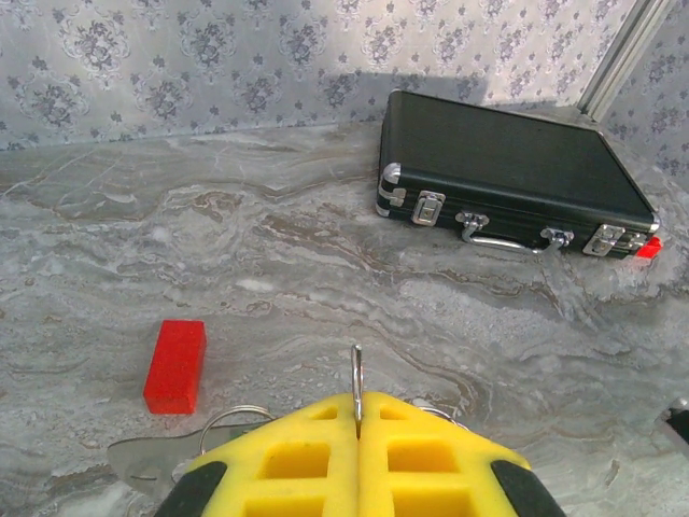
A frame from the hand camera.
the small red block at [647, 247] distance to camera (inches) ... 19.3
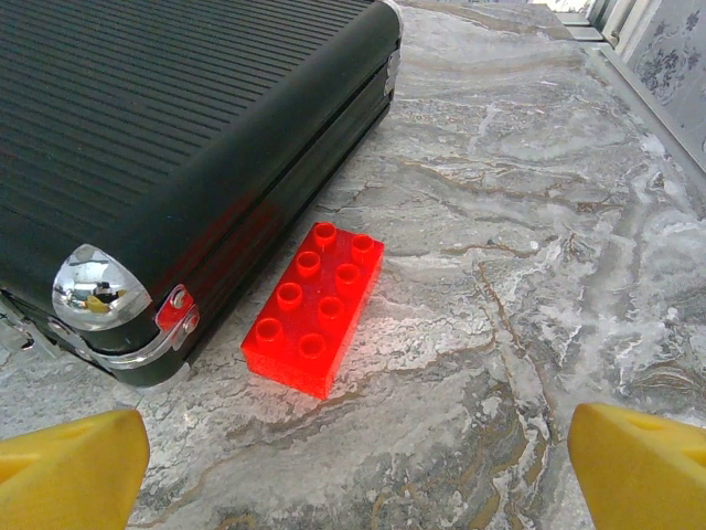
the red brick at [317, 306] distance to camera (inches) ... 6.0
